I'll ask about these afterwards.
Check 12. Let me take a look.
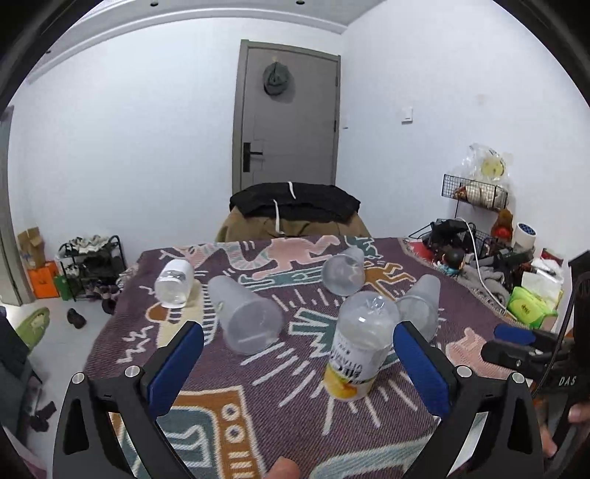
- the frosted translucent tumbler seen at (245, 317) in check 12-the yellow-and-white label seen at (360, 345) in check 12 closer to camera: yellow-and-white label
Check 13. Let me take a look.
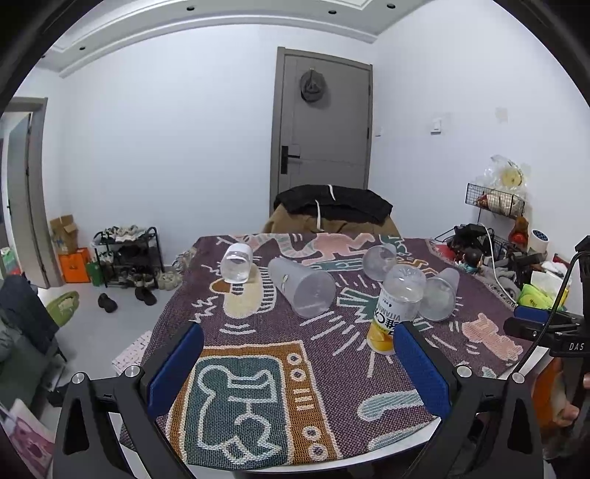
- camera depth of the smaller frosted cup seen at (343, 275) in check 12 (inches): 17.1
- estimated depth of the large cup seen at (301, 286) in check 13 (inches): 13.8
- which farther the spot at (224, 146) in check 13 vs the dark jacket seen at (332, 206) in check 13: spot at (224, 146) in check 13
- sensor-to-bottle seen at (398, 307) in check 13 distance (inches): 10.4
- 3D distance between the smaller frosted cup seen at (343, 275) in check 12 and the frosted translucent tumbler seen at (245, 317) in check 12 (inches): 9.1
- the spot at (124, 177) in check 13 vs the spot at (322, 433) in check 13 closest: spot at (322, 433) in check 13
